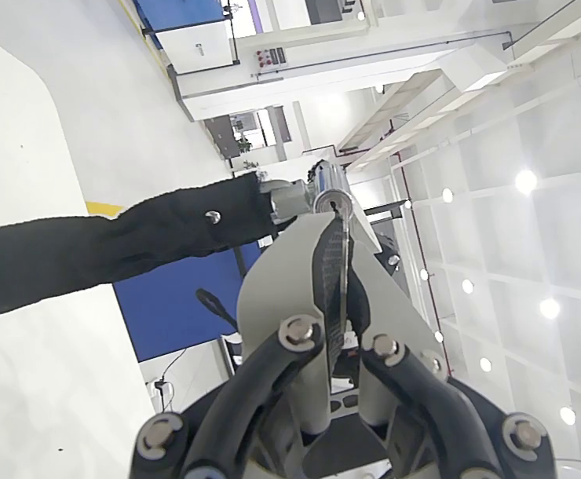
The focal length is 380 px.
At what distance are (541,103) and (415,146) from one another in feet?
9.131

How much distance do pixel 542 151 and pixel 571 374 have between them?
2892mm

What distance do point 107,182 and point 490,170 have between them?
4.821 meters

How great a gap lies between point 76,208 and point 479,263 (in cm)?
625.2

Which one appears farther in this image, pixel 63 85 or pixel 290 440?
pixel 63 85

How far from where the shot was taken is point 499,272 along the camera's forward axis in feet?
17.558

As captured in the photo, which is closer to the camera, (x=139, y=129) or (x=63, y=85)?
(x=63, y=85)

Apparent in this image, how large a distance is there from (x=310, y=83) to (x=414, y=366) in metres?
4.939

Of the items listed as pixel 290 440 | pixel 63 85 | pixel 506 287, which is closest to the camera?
pixel 290 440

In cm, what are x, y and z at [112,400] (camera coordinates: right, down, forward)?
(-24.0, 21.8, 53.3)

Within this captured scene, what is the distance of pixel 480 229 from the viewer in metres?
5.537

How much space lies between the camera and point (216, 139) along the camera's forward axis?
6353 mm

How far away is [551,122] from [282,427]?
5.107 m

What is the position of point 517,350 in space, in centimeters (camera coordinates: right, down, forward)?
(353.5, 174.2, 535.5)

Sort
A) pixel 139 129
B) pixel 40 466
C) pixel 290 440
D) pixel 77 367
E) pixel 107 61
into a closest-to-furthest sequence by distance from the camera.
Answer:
pixel 290 440, pixel 40 466, pixel 77 367, pixel 107 61, pixel 139 129

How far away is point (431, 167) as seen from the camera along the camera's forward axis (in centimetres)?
647.6

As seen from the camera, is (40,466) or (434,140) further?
(434,140)

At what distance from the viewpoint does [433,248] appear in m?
7.000

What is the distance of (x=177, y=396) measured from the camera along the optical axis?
2557 millimetres

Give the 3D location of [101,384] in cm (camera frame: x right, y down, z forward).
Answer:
(-24.7, 19.0, 52.0)

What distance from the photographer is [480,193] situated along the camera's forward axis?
5325mm

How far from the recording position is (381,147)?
6609 mm

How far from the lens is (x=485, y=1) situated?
12.496 ft
